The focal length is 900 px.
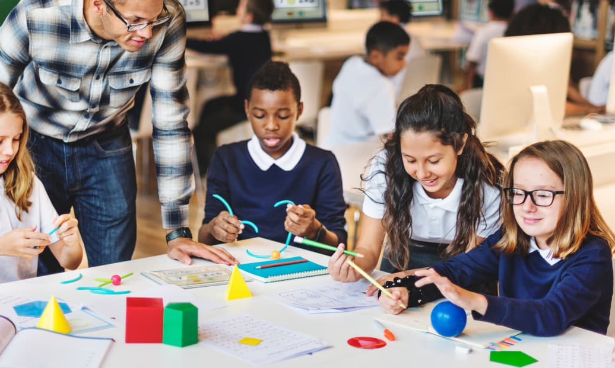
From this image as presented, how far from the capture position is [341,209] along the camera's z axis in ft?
9.07

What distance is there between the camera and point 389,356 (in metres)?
1.68

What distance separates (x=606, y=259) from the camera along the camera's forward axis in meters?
1.97

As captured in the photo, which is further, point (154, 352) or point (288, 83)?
point (288, 83)

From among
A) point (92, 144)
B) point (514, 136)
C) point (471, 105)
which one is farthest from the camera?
point (471, 105)

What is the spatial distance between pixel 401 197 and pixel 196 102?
3332 millimetres

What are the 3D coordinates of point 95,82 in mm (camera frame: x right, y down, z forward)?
(-562, -270, 2381)

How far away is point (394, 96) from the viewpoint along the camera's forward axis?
4.26m

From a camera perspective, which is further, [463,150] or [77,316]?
[463,150]

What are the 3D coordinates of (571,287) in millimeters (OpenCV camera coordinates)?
(549, 215, 1911)

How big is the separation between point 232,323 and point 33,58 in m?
1.00

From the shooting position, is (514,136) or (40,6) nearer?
(40,6)

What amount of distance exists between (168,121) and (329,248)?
68 centimetres

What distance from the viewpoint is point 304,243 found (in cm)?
263

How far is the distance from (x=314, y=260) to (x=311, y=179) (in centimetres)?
48

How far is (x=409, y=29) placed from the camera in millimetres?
7416

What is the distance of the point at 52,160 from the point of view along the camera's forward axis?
2502 mm

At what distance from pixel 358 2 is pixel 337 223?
680cm

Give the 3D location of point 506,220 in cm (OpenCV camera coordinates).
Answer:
(45, 8, 206)

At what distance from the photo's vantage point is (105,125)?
2.52 meters

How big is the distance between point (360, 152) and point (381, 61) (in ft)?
2.91

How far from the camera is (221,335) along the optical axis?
172 centimetres

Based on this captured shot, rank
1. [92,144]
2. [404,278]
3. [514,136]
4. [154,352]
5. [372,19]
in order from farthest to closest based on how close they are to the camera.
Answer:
[372,19], [514,136], [92,144], [404,278], [154,352]
